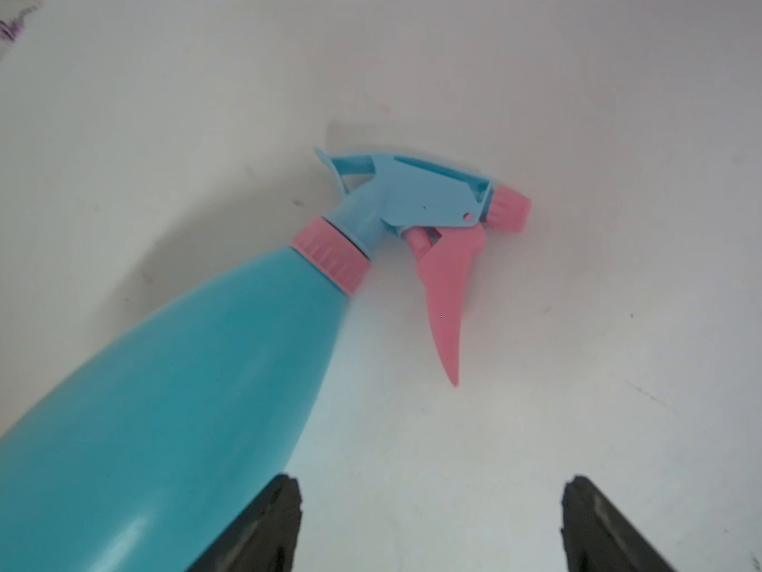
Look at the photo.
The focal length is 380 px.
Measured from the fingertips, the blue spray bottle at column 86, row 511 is 3.4 in away.
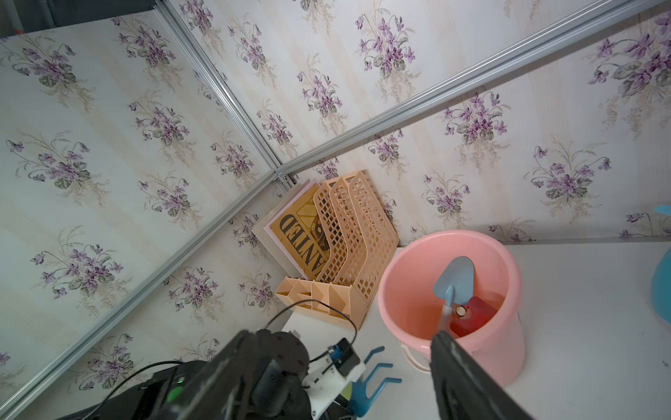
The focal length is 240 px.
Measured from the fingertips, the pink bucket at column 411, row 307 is 16.6 in away.
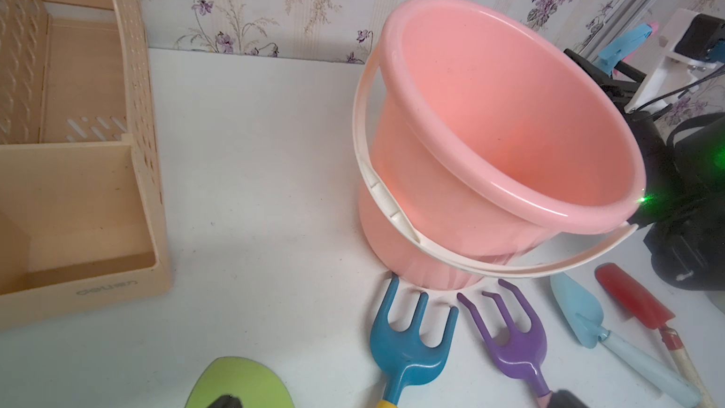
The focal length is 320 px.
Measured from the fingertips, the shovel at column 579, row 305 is 14.6 in away.
